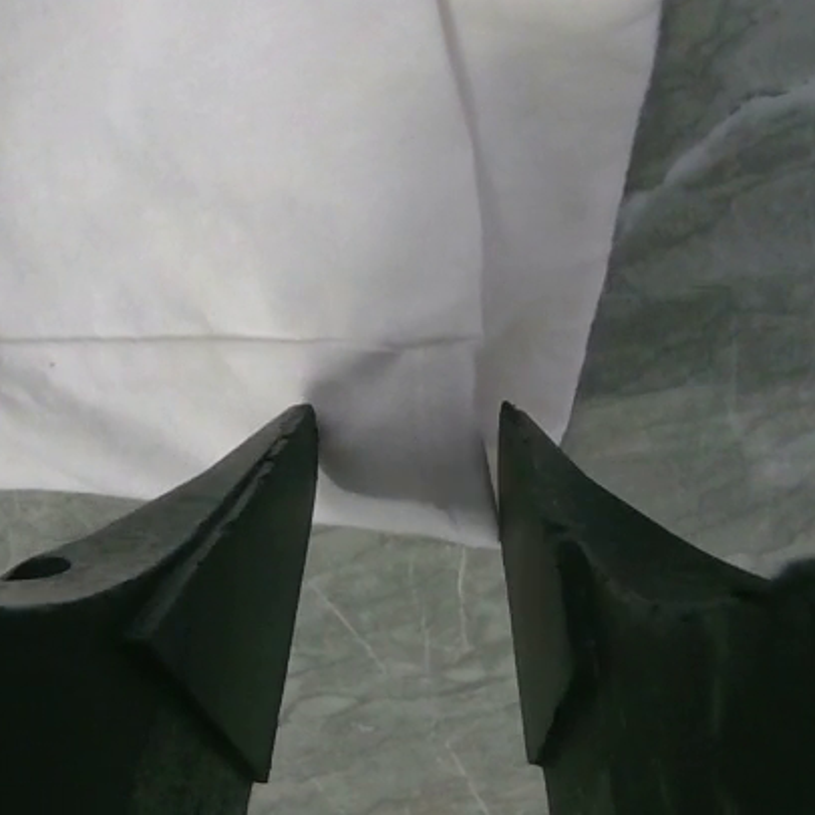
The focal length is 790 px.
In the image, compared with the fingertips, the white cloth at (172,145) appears higher.
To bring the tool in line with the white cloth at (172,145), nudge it left.
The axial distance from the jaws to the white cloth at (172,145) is 3 centimetres.
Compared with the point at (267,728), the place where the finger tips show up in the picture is higher.
